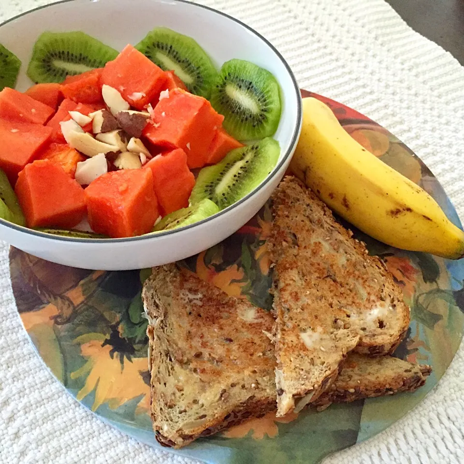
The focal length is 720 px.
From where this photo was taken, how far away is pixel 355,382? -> about 34.5 cm
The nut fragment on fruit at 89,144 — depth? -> about 37.9 cm
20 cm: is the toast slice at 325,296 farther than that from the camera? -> yep
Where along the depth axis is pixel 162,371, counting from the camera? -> about 34.8 cm
